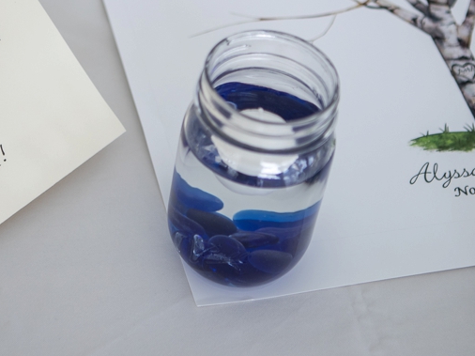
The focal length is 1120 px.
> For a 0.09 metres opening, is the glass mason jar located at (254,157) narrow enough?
yes
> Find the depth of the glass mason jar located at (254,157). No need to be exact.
47 centimetres
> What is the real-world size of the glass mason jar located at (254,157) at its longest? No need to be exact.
11 centimetres
